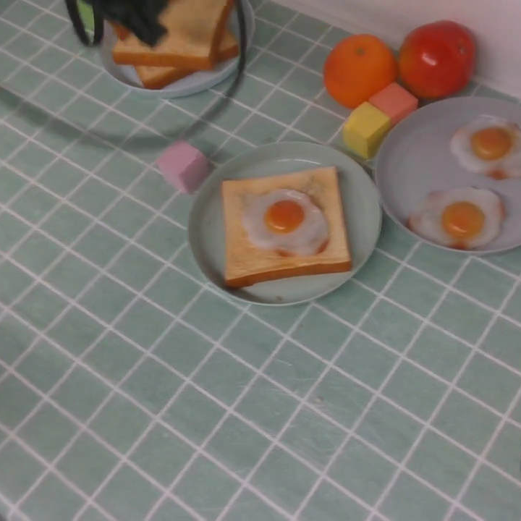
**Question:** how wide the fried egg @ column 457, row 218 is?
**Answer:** 8.8 cm

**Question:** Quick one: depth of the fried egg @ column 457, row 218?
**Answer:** 62.2 cm

